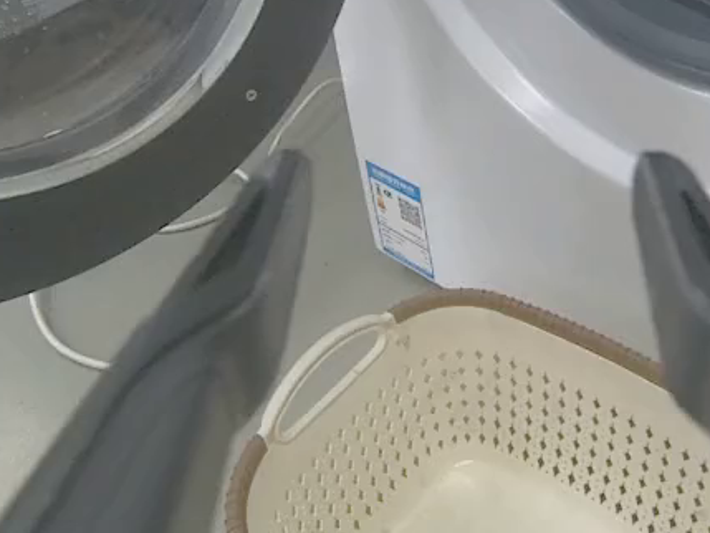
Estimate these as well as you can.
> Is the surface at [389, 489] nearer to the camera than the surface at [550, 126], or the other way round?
surface at [550, 126]
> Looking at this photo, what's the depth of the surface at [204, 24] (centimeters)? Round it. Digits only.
48
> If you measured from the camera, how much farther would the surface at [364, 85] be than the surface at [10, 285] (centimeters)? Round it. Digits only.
17
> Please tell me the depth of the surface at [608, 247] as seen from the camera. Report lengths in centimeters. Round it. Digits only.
54
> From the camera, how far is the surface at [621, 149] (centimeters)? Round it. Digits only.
50
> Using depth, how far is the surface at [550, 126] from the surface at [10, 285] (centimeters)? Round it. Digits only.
34
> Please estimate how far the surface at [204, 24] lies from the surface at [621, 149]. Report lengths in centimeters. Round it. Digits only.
27
